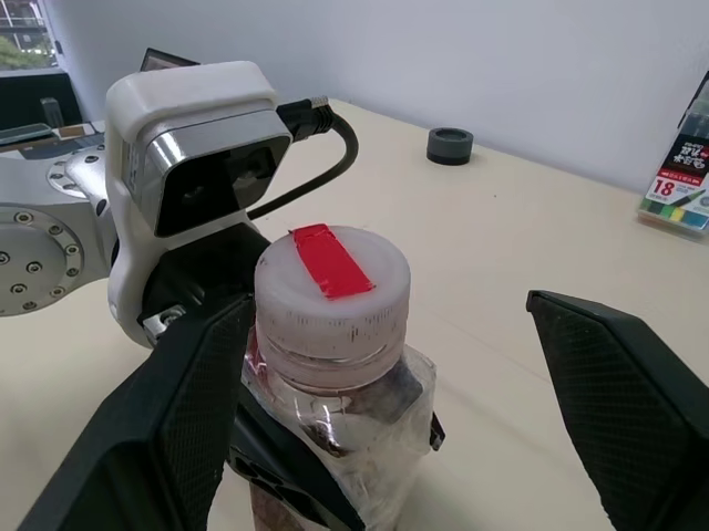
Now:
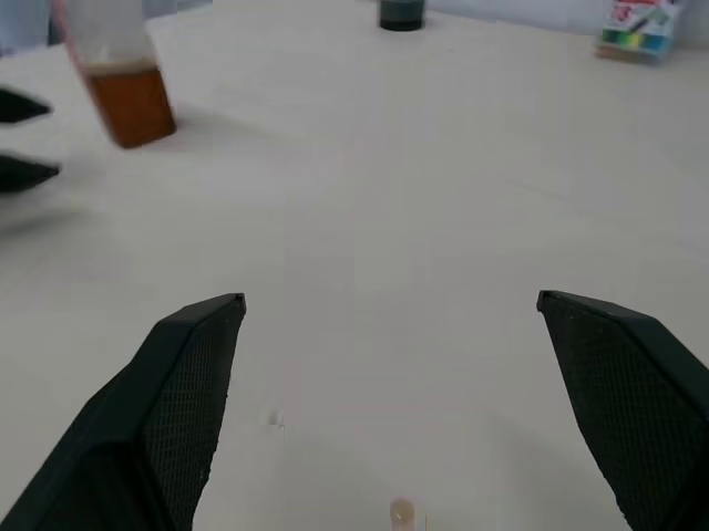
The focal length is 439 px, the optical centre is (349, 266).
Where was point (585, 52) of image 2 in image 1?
[625, 213]
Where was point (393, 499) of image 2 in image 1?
out of view
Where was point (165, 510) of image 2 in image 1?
on the gripper
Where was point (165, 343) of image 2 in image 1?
on the gripper
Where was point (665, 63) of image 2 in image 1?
[707, 240]
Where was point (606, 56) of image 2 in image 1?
[645, 221]
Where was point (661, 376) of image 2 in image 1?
on the gripper
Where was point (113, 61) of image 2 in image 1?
hidden
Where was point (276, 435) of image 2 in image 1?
out of view
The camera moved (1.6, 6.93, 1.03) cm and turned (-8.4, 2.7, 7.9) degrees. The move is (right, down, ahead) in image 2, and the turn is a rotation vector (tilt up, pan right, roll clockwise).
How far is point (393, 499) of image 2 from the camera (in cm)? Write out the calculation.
Match in image 1: out of view, so can't triangulate
Depth ~ 14.1 cm
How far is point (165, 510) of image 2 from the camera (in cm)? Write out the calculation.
Match in image 1: it moves with the camera, so can't triangulate
Depth ~ 6.1 cm
